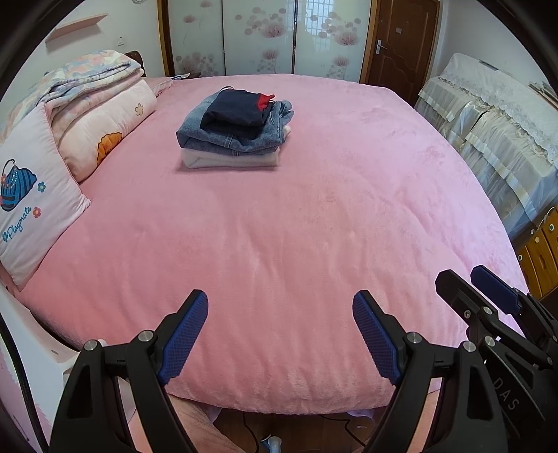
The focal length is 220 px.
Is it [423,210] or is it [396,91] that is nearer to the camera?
[423,210]

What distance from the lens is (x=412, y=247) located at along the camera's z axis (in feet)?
1.272

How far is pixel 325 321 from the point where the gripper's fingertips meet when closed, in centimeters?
21.6

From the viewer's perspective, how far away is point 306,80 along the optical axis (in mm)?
1129

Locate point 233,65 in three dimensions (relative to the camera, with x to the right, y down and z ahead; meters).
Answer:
(-0.450, -1.748, 1.640)

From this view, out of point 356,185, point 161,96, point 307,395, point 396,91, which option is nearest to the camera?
point 307,395

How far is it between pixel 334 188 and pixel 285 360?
38.0 cm

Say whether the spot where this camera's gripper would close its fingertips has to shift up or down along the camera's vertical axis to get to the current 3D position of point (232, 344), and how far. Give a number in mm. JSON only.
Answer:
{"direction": "down", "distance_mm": 125}

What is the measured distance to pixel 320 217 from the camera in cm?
42.8

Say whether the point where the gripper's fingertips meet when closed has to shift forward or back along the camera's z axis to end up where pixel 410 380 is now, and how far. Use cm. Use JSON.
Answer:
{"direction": "back", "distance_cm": 7.6}

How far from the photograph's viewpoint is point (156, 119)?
774 millimetres

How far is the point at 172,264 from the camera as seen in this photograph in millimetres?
355

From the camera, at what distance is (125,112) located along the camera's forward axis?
63.8cm

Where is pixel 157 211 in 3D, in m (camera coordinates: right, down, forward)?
(-0.275, -0.058, 0.434)

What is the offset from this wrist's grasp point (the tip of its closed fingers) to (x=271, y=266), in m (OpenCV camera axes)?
(-0.011, 0.015, 0.233)

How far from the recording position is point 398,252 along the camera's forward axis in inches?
14.99

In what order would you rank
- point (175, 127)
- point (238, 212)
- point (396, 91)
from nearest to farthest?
point (238, 212), point (175, 127), point (396, 91)

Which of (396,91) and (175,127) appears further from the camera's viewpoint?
(396,91)

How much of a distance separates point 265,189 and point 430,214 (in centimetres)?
41.4

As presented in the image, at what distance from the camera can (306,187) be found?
480 millimetres

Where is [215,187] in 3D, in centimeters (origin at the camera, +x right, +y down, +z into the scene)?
(-14.7, -11.4, 48.0)

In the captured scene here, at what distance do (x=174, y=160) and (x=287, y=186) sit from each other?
352 mm

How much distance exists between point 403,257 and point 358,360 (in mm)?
219

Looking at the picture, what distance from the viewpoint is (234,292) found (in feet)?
1.093

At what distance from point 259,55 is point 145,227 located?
2096 millimetres

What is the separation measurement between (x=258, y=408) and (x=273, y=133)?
1.771 feet

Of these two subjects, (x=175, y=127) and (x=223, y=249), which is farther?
(x=175, y=127)
